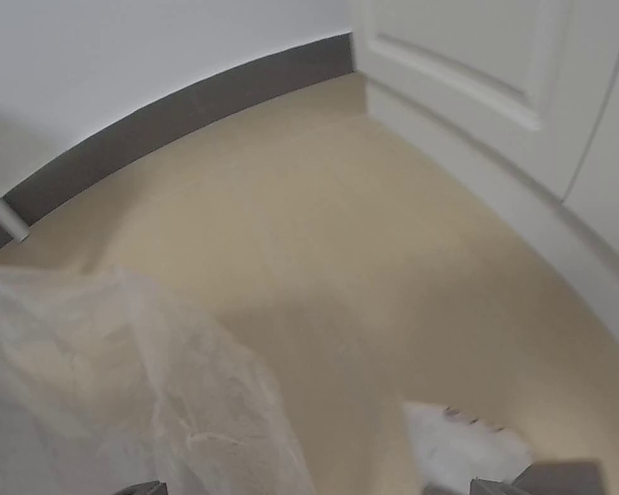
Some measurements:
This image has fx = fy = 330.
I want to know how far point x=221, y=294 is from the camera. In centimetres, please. 37.8 centimetres.
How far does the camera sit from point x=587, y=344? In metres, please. 0.260 metres.
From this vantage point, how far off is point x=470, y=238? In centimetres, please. 37.1 centimetres.
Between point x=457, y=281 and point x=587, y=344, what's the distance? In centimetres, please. 15.4 centimetres.
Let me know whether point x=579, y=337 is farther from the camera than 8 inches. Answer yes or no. Yes.
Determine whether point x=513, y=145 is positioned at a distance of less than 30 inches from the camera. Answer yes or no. Yes.
